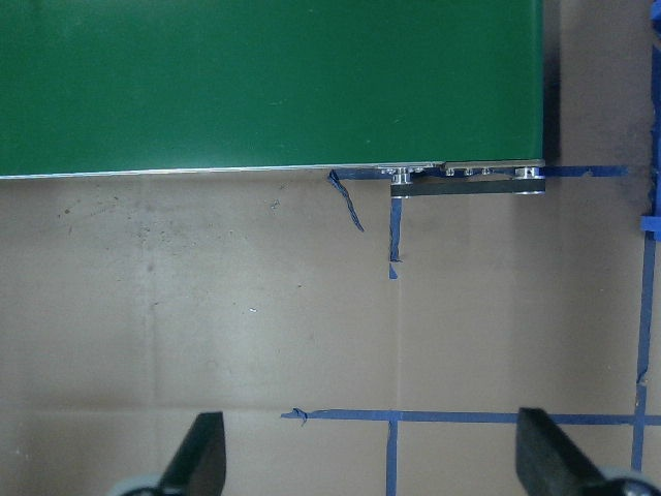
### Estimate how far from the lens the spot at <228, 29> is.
39.3 cm

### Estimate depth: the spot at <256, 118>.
39.6 cm

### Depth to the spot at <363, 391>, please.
48.0 cm

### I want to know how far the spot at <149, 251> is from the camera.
48.2 cm

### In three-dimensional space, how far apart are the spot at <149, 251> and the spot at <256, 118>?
18.5 cm

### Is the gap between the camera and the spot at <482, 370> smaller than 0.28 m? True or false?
false

